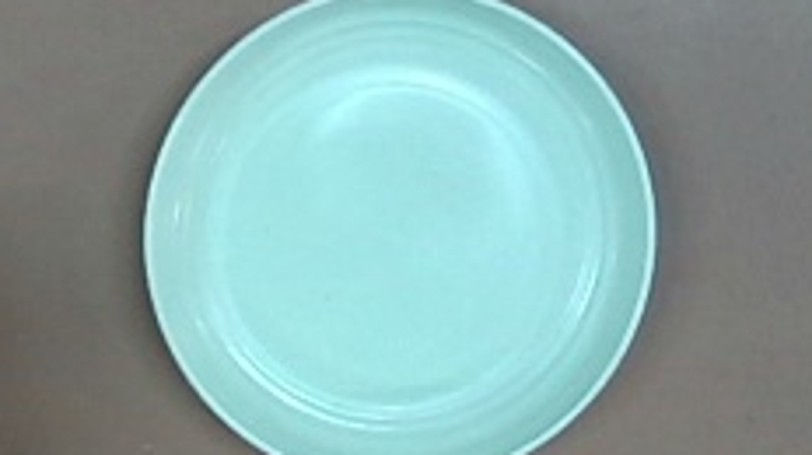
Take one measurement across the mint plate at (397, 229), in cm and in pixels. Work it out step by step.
Physical size ≈ 20.1 cm
Edges: (145, 236), (656, 236)
Size in the image = 656 - 145 = 511 px
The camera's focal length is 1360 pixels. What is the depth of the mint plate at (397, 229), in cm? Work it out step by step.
Depth = focal length * physical size / size in the image = 1360 * 20.1 / 511 = 53.5 cm
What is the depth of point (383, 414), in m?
0.554
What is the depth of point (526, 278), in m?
0.546
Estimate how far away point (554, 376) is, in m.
0.545
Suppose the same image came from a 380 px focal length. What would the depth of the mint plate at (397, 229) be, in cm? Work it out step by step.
Depth = focal length * physical size / size in the image = 380 * 20.1 / 511 = 14.9 cm
